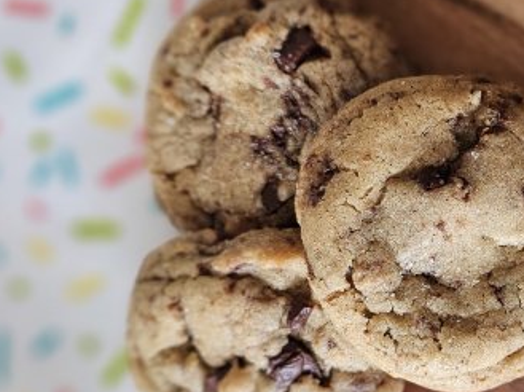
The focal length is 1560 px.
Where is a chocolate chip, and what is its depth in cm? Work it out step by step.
Location: (295, 365)
Opposite edges: (268, 367), (328, 375)
Span in the image = √((328 - 268)² + (375 - 367)²) = 61 px
True span ≈ 1.5 cm
Distance = focal length × true span / span in the image = 1560 × 1.5 / 61 = 38.4 cm
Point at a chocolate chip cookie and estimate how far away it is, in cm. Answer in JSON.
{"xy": [453, 230], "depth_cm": 35.4}
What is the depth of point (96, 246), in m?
0.462
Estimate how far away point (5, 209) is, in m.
0.482
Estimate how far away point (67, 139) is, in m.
0.466
